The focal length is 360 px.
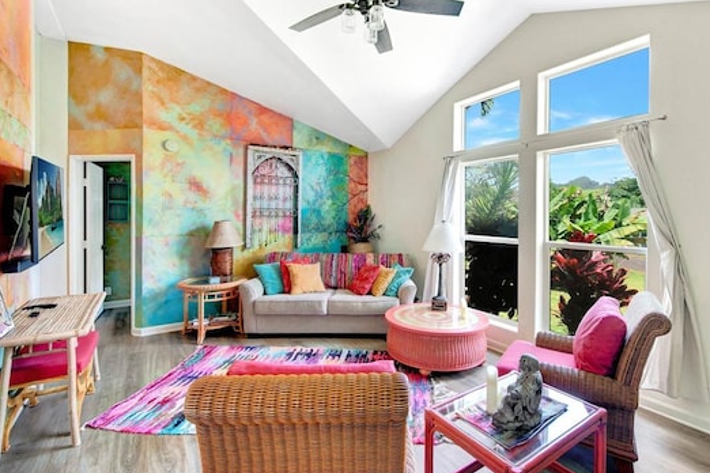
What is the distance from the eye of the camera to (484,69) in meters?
3.53

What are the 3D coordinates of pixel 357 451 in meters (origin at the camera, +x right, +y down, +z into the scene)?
(0.01, 0.71, 1.22)

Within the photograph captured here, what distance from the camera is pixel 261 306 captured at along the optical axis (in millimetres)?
4045

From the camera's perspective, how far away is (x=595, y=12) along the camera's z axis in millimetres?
2541

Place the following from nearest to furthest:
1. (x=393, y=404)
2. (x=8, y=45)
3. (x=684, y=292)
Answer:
1. (x=393, y=404)
2. (x=684, y=292)
3. (x=8, y=45)

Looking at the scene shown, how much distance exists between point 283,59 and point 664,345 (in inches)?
153

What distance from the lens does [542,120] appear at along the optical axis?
3.06 meters

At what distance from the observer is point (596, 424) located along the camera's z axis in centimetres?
159

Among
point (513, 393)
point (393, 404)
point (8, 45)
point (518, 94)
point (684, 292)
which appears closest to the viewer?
point (393, 404)

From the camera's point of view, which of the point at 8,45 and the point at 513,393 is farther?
the point at 8,45

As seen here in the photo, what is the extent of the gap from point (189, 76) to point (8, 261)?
9.53ft

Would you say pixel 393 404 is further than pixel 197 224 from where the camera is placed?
No

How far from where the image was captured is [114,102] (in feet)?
13.8

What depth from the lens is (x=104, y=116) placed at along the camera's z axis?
422 cm

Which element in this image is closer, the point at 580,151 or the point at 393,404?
the point at 393,404

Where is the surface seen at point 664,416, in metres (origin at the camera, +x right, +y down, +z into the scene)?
(2.10, 1.22, 2.31)

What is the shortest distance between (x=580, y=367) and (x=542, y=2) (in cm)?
277

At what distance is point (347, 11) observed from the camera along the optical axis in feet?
6.57

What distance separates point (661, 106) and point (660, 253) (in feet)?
3.30

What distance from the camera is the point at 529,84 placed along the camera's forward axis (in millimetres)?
3081

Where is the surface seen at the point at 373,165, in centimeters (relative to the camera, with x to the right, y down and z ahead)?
(31, -111, 542)

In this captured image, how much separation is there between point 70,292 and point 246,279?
1.84 meters

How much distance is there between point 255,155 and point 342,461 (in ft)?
13.9
